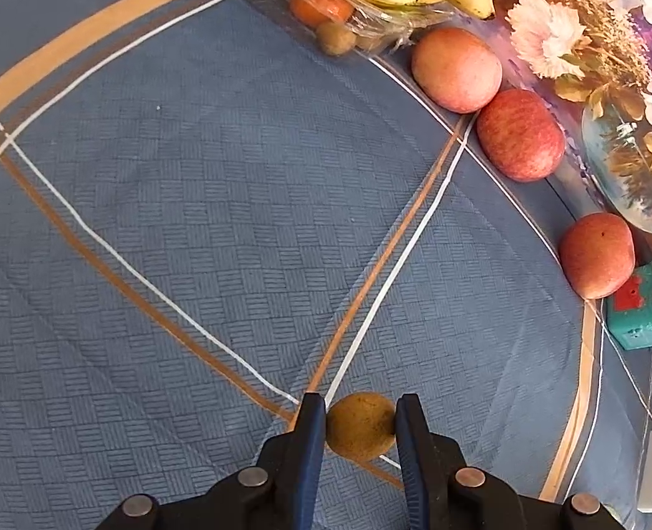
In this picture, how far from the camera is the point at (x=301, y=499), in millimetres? Looks like 69 millimetres.
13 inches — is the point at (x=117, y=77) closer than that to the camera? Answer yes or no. yes
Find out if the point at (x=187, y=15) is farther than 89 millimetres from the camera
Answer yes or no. yes
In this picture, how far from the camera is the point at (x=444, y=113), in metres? Its depth is about 0.272 metres.
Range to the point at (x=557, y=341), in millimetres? 254 millimetres.
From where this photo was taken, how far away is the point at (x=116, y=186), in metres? Approximately 0.149 metres.
